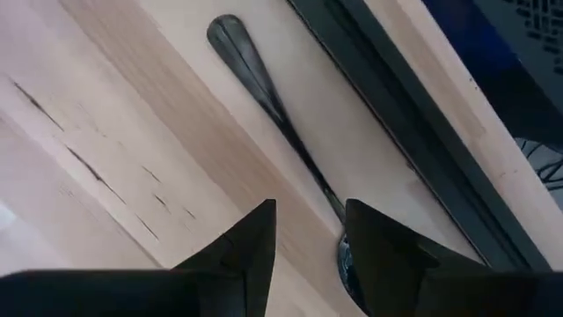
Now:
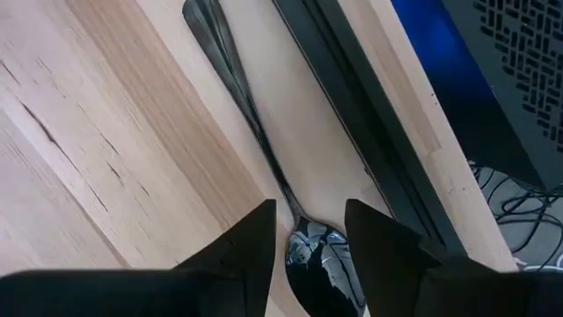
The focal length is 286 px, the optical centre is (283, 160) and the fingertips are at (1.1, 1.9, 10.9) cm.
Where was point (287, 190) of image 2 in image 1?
[332, 198]
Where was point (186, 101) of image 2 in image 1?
[217, 119]
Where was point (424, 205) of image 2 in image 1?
[475, 191]
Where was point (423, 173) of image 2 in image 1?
[471, 160]
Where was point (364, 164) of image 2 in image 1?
[407, 158]
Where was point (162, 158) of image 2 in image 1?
[202, 180]
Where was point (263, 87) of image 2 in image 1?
[289, 87]
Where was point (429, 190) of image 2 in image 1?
[480, 176]
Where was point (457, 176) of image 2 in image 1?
[507, 160]
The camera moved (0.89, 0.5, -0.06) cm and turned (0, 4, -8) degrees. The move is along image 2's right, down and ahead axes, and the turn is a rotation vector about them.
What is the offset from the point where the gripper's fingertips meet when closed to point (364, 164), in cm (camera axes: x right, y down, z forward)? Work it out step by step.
Same point in image 1: (407, 158)
Lens distortion: small
Without the rotation = (407, 158) rotated by (0, -4, 8) degrees = (383, 173)
Parallax in x = 383 − 364 = 19 px
Pixels from centre = 383 − 283 = 100 px
Depth = (focal length × move right − pixels from centre × move ahead) / parallax = (286 × 0.89 − 100 × (-0.06)) / 19 = (254.54 − (-6)) / 19 = 260.54 / 19 = 13.7 cm
Right of the camera = (x − centre x) × depth / focal length = (364 − 283) × 13.7 / 286 = 3.9 cm
Down from the camera = (y − centre y) × depth / focal length = (164 − 160) × 13.7 / 286 = 0.2 cm
Offset = (right, down, depth) − fingertips = (3.9, 0.2, 13.7) − (1.1, 1.9, 10.9) = (2.8, -1.7, 2.8) cm
If I closed now, would that point be between the fingertips? no
